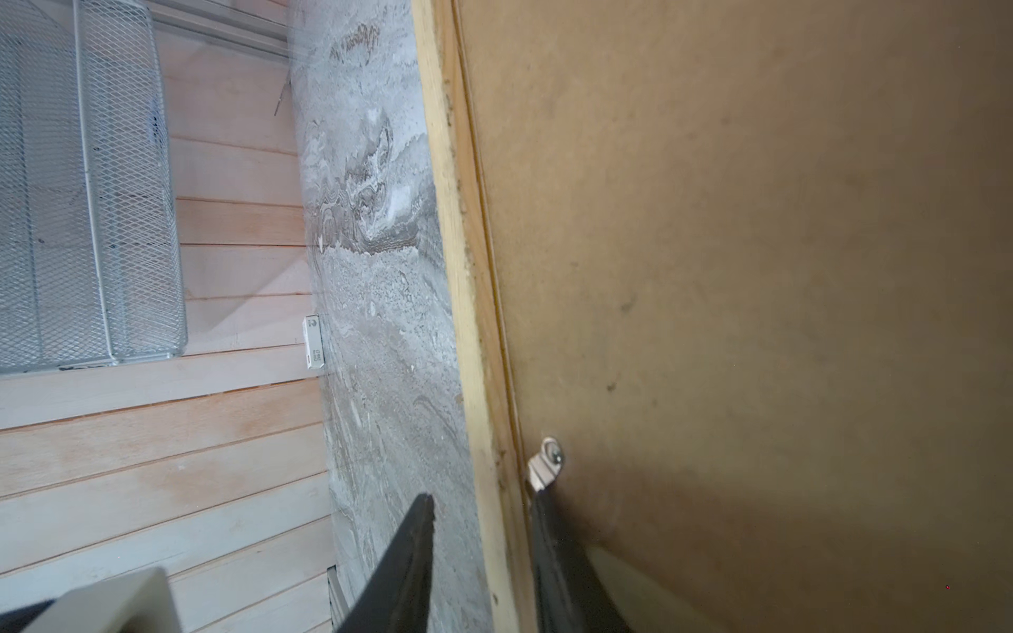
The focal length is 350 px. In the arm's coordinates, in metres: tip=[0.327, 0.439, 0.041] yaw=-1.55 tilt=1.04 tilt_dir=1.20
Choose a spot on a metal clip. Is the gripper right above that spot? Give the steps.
Metal clip: at (546, 462)
Spot straight below the gripper: (506, 499)
Offset right in the image ≈ 0.008 m
Offset up in the image ≈ 0.013 m
Image right, in the arm's axes = (cos(yaw), sin(yaw)) = (cos(-1.55), sin(-1.55)) = (0.021, -1.000)
Image up, in the arm's axes = (-sin(yaw), cos(yaw)) = (1.000, 0.021)
Move = offset right · image right + offset up · image up = 0.008 · (0.021, -1.000) + 0.013 · (1.000, 0.021) = (0.013, -0.008) m
New position = tip + move = (0.327, 0.439) + (0.013, -0.008) = (0.340, 0.431) m
Length of the move = √(0.013² + (-0.008)²) = 0.015 m
Lined up (within 0.02 m)? 0.015 < 0.02, so yes
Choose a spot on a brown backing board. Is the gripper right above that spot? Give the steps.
Brown backing board: at (736, 172)
Spot straight below the gripper: (506, 499)
Offset right in the image ≈ 0.048 m
Offset up in the image ≈ 0.075 m
Image right, in the arm's axes = (cos(yaw), sin(yaw)) = (cos(-1.55), sin(-1.55)) = (0.021, -1.000)
Image up, in the arm's axes = (-sin(yaw), cos(yaw)) = (1.000, 0.021)
Move = offset right · image right + offset up · image up = 0.048 · (0.021, -1.000) + 0.075 · (1.000, 0.021) = (0.076, -0.046) m
New position = tip + move = (0.327, 0.439) + (0.076, -0.046) = (0.403, 0.393) m
Length of the move = √(0.076² + (-0.046)²) = 0.089 m
Lined up (within 0.02 m)? 0.089 ≥ 0.02, so no
